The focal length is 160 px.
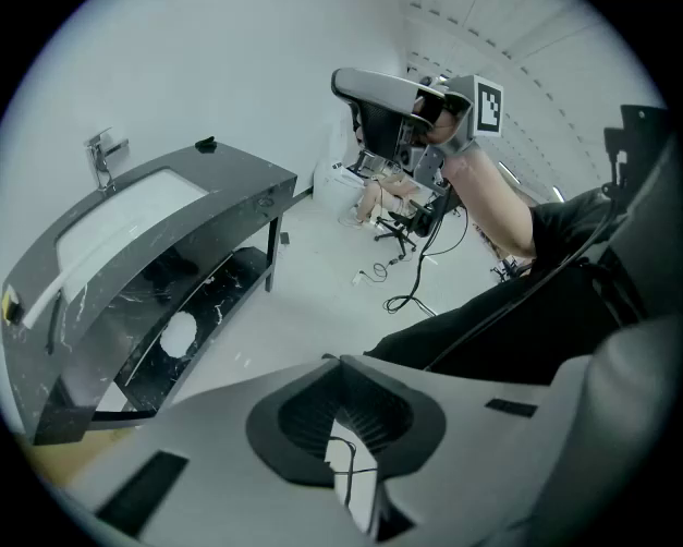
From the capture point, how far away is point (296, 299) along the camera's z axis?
141.4 cm

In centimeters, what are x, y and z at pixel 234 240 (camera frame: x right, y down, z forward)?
(-36.5, -11.4, 50.0)

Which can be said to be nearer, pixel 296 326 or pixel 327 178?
pixel 296 326

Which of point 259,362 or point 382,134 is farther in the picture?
point 259,362

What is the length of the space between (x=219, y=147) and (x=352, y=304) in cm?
154.3

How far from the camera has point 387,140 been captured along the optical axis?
16.6cm

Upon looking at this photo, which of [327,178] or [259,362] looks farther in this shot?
[327,178]

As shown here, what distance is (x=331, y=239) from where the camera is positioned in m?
2.022

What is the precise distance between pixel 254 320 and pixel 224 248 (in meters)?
0.882

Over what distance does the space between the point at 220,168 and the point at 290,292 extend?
1.101 metres

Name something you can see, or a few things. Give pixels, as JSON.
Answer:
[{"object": "brush", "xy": [55, 317]}]

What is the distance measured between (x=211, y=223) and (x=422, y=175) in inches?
19.13

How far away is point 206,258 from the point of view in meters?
0.411

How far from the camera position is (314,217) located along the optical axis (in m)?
2.148

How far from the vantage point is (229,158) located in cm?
54.2

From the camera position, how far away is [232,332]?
1.055 m

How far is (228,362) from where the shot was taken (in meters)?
0.933

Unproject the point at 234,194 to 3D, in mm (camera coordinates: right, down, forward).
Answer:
(-333, -247, 431)
